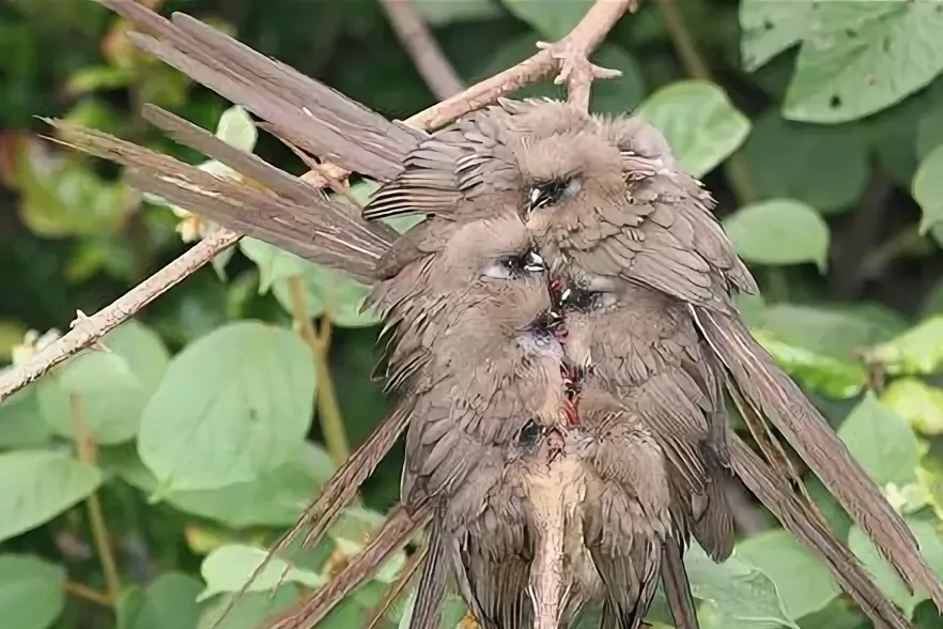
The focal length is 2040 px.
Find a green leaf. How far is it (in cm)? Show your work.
Pixel: (247, 495)
Edges: (123, 478), (320, 487)
Span in pixels = √((320 − 123)² + (487 − 478)²) = 197 px
Actual span ≈ 9.8 cm
Depth = focal length × actual span ÷ span in pixels = 2040 × 9.8 ÷ 197 = 101.5 cm
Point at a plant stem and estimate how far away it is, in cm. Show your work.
Pixel: (94, 503)
Edges: (73, 394), (116, 603)
Span in pixels = √((116 − 73)² + (603 − 394)²) = 213 px
Actual span ≈ 11.2 cm
Depth = focal length × actual span ÷ span in pixels = 2040 × 11.2 ÷ 213 = 107.3 cm
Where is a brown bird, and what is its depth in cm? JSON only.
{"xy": [650, 249], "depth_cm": 75.6}
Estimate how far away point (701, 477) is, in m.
0.769
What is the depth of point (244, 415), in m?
0.956
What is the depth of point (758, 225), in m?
1.096
